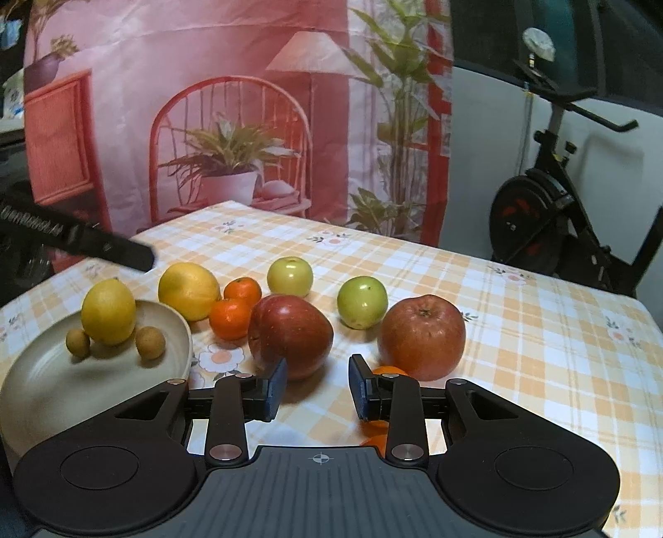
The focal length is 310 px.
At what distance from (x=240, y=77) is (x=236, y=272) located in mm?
528

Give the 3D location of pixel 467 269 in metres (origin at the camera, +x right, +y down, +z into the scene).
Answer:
(0.203, -0.028, 0.383)

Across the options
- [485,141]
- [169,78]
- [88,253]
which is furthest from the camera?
[485,141]

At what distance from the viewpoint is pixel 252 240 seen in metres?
0.47

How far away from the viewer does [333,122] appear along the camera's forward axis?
0.73 metres

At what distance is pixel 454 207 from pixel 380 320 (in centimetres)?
131.4

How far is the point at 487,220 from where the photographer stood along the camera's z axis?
54.50 inches

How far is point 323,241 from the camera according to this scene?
46.2 cm

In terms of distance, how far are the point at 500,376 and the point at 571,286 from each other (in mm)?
264

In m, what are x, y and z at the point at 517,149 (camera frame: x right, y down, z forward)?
(1.023, -0.717, 1.217)

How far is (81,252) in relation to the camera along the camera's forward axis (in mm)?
119

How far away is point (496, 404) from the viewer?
0.232 feet

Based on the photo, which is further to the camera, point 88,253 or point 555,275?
point 555,275

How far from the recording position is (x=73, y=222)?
4.30 inches

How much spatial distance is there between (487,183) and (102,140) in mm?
1561

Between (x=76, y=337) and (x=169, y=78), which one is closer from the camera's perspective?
(x=76, y=337)

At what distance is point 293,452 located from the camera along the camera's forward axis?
2.40 inches

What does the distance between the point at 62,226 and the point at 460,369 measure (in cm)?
27.9

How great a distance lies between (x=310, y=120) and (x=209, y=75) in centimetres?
28.6

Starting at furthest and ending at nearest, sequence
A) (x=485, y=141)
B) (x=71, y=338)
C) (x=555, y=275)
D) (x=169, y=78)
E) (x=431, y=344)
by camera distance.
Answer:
(x=485, y=141) → (x=555, y=275) → (x=169, y=78) → (x=71, y=338) → (x=431, y=344)

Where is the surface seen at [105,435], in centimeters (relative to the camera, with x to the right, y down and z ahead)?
(-5.0, 3.4, 5.4)

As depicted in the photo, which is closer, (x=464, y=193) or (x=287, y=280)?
(x=287, y=280)

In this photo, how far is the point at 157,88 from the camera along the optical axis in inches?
20.66
